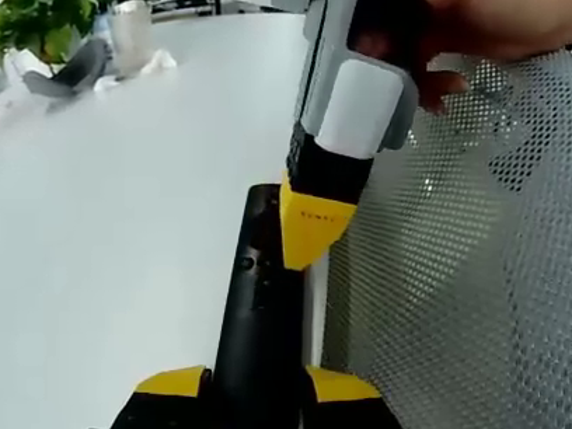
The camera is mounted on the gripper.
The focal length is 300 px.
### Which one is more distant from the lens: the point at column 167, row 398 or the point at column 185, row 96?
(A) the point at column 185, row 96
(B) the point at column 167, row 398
(A) the point at column 185, row 96

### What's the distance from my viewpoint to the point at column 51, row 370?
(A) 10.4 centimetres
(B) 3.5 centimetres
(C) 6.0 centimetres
(A) 10.4 centimetres

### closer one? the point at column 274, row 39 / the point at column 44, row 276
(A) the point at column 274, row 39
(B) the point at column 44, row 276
(B) the point at column 44, row 276

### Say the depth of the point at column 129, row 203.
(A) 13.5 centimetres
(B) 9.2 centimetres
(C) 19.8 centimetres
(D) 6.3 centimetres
(C) 19.8 centimetres

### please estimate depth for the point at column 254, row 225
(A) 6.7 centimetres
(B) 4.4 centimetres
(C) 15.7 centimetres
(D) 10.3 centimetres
(C) 15.7 centimetres

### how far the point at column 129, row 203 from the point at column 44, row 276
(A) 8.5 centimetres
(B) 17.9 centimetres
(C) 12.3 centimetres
(A) 8.5 centimetres

